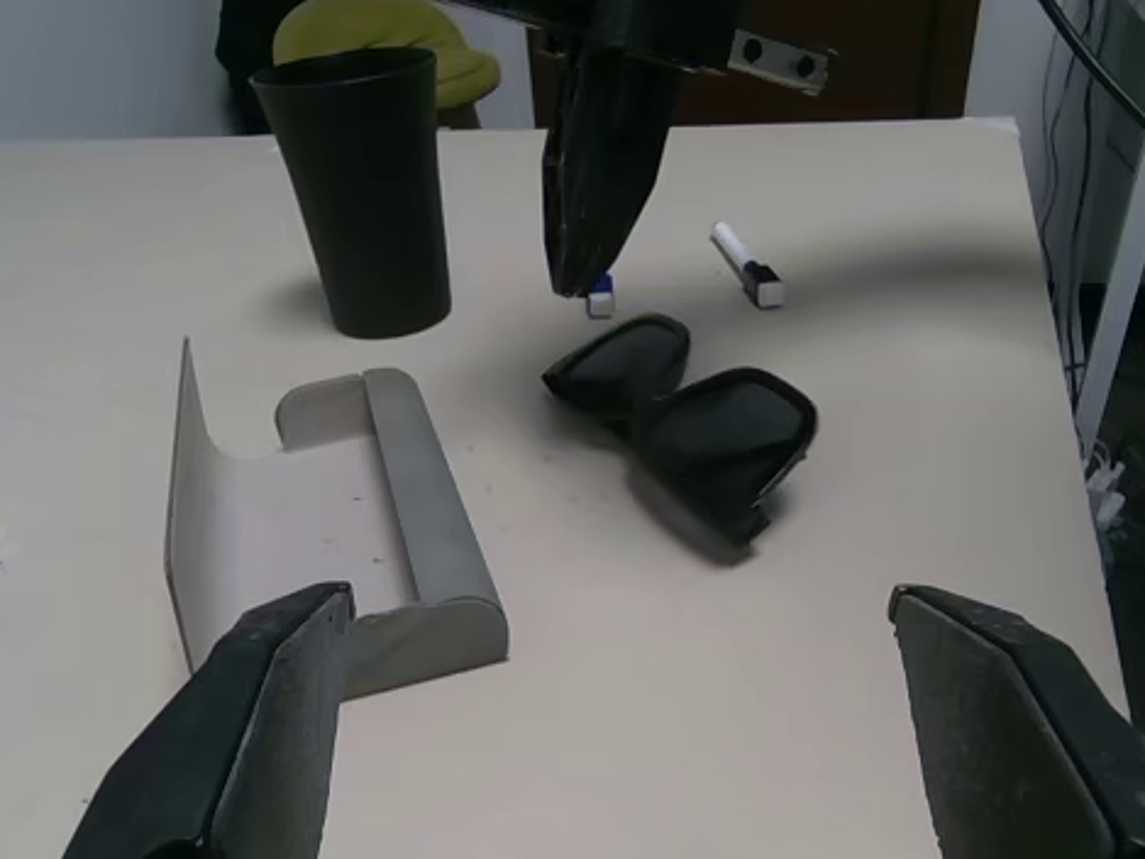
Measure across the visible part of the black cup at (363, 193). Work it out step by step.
True size: about 13.3 cm
Opposite edges: (340, 53), (387, 335)
Apparent size = sqrt((387 - 340)^2 + (335 - 53)^2) = 286 px
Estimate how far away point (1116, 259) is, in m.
1.40
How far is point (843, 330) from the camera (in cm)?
42.2
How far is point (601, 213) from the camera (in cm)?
29.8
